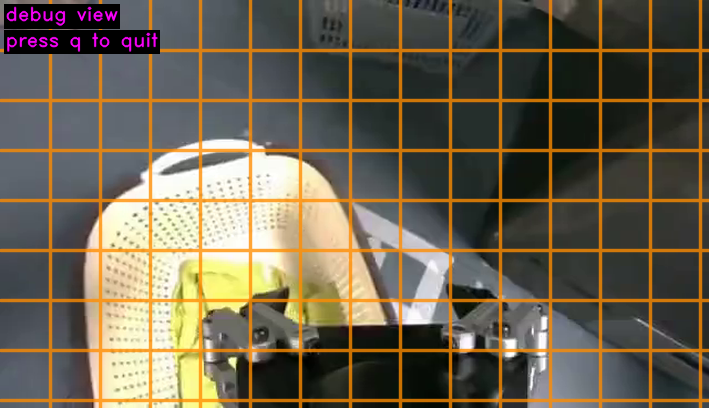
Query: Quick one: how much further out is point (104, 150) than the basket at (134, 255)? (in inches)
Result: around 7.6 in
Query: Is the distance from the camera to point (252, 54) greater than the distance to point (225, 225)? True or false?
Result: true
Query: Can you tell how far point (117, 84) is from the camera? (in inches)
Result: around 29.1 in
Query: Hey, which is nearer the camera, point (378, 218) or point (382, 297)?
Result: point (382, 297)
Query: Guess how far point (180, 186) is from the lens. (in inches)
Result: around 18.1 in
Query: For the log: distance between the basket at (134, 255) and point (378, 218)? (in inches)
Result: around 15.9 in
